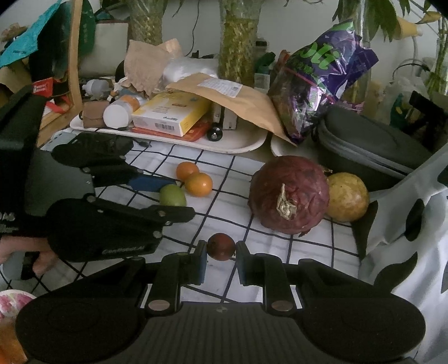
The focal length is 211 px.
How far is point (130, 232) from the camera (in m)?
0.138
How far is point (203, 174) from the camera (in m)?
0.232
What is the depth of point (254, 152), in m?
0.295
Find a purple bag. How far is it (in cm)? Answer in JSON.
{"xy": [322, 84], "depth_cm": 24.1}
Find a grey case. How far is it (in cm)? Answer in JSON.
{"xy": [364, 145], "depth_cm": 19.6}
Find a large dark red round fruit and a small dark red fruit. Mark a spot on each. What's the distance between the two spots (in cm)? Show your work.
Large dark red round fruit: at (289, 194), depth ≈ 16.3 cm
Small dark red fruit: at (220, 246), depth ≈ 14.0 cm
Difference across the image ≈ 6.6 cm
Depth difference = 16.3 - 14.0 = 2.3 cm
Total distance = √(difference across the image² + depth difference²) = √(6.6² + 2.3²) = 7.0 cm
